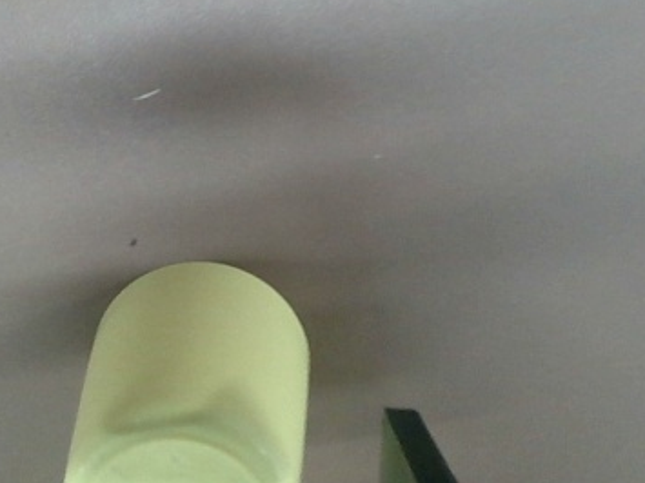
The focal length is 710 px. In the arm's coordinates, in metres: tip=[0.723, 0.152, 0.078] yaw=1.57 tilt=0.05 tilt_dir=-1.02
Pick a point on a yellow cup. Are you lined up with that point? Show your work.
Yellow cup: at (189, 456)
Spot straight below the gripper: (181, 423)
Offset right in the picture ~ 0.003 m
Offset up in the picture ~ -0.003 m
Picture right, in the arm's axes = (cos(yaw), sin(yaw)) = (cos(1.57), sin(1.57)) = (0.001, 1.000)
Picture up, in the arm's axes = (-sin(yaw), cos(yaw)) = (-1.000, 0.001)
Move = offset right * picture right + offset up * picture up = 0.003 * (0.001, 1.000) + (-0.003) * (-1.000, 0.001) = (0.003, 0.003) m
New position = tip + move = (0.723, 0.152) + (0.003, 0.003) = (0.726, 0.155) m
Distance to move = sqrt(0.003**2 + 0.003**2) = 0.004 m
Lined up (within 0.02 m)? 0.004 < 0.02, so yes
